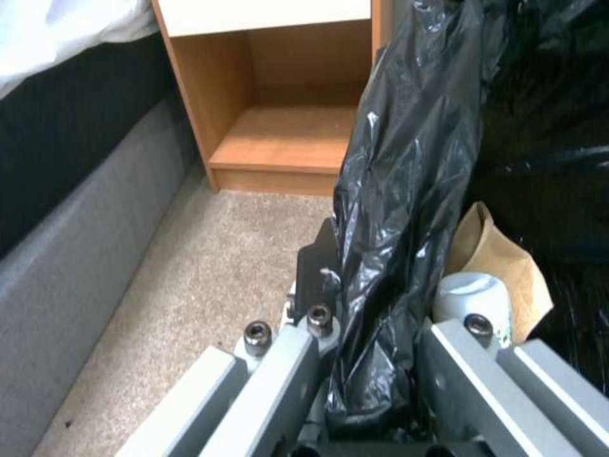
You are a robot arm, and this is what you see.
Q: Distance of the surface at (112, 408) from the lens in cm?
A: Close to 46cm.
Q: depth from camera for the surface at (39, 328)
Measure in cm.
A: About 43cm.
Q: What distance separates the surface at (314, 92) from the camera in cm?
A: The surface at (314, 92) sits about 83cm away.
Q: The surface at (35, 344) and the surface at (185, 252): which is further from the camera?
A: It's the surface at (185, 252).
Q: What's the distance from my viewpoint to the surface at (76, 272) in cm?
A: The surface at (76, 272) sits about 48cm away.
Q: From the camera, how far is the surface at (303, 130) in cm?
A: 72cm, roughly.
